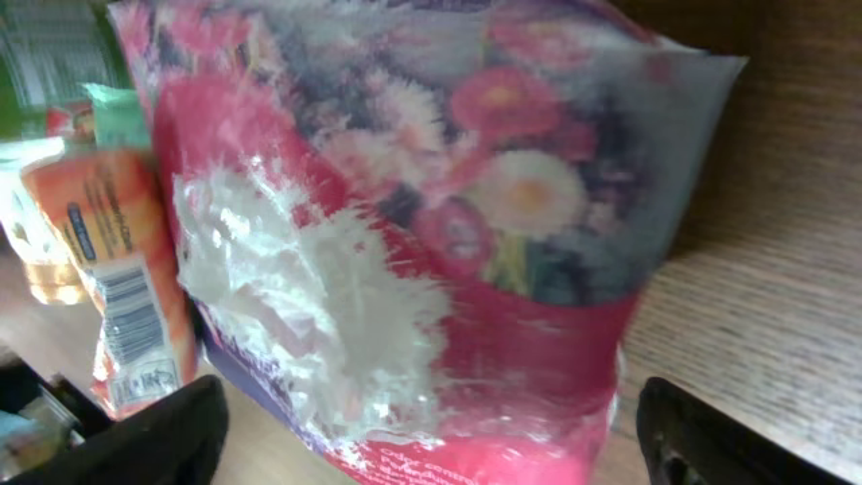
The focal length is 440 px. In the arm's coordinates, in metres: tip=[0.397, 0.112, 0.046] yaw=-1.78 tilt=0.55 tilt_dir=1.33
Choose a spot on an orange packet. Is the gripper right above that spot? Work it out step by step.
Orange packet: at (94, 189)
Spot straight below the gripper: (426, 401)
Error right in the picture ≈ -0.088 m
Error up in the picture ≈ 0.039 m
Picture right, in the arm's axes = (cos(yaw), sin(yaw)) = (cos(-1.78), sin(-1.78)) = (-0.208, -0.978)
Picture up, in the arm's axes = (-sin(yaw), cos(yaw)) = (0.978, -0.208)
Move = error right × picture right + error up × picture up = -0.088 × (-0.208, -0.978) + 0.039 × (0.978, -0.208) = (0.056, 0.078) m
Target = tip + move = (0.397, 0.112) + (0.056, 0.078) = (0.453, 0.190) m
Distance to move = √(0.056² + 0.078²) = 0.096 m
Lined up (within 0.02 m)? 0.096 ≥ 0.02, so no
